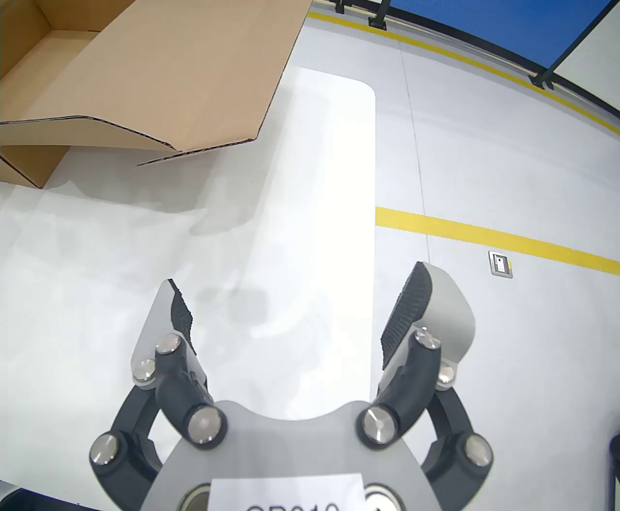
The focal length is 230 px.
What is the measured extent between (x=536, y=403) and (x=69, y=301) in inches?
54.10

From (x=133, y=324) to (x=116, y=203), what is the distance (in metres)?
0.135

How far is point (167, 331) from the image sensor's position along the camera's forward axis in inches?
3.35

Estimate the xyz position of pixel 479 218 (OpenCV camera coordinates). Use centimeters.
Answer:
(81.8, -16.1, 103.1)

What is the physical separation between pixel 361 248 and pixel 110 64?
1.075 feet

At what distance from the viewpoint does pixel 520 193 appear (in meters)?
1.121

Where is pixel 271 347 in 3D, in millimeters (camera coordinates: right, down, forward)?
(-28, 89, 221)

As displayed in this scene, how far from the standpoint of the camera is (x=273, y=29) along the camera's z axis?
0.200 metres

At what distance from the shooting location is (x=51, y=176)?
0.828ft

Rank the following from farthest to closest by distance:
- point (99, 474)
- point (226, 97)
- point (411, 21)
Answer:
point (411, 21) > point (226, 97) > point (99, 474)

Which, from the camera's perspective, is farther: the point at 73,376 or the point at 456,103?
the point at 456,103

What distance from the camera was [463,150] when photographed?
115.8cm

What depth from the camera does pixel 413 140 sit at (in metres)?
1.129

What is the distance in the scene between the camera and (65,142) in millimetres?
181

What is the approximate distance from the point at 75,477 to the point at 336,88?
21.06 inches

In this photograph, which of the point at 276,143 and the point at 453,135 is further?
the point at 453,135

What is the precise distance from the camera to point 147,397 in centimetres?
7.6

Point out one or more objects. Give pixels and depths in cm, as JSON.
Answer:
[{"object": "desk", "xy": [145, 266], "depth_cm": 23.3}]
